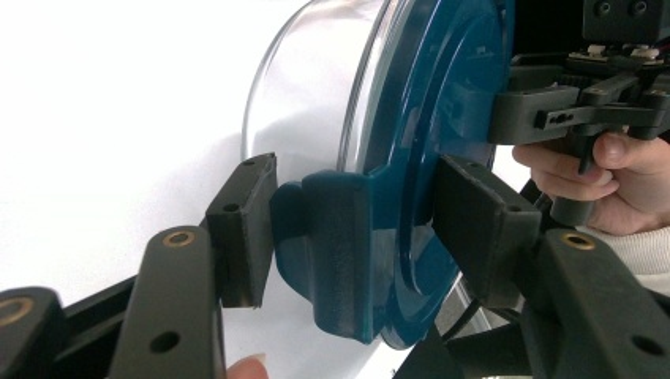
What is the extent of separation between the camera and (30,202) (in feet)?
0.386

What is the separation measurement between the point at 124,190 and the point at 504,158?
40.2 centimetres

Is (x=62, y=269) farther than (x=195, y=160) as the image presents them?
No

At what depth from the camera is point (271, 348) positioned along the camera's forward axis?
0.515 ft

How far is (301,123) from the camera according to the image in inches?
4.85

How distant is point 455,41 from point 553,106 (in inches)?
3.23

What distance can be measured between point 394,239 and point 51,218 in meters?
0.119

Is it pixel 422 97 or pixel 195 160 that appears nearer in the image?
pixel 422 97

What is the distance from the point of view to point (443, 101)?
4.20 inches

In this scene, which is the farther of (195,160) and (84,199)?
(195,160)

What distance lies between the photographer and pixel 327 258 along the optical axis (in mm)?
94

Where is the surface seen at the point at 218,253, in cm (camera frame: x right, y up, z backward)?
(-2.7, -1.5, -7.9)

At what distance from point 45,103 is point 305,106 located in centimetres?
10.0

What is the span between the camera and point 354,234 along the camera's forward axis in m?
0.089

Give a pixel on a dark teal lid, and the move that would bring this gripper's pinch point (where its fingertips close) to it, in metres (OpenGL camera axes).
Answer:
(411,158), offset (0.017, 0.004, 0.011)

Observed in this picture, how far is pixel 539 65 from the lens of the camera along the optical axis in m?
0.216

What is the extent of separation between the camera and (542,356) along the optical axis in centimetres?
6.5

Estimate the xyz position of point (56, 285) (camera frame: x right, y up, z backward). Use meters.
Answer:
(-0.094, -0.032, -0.115)
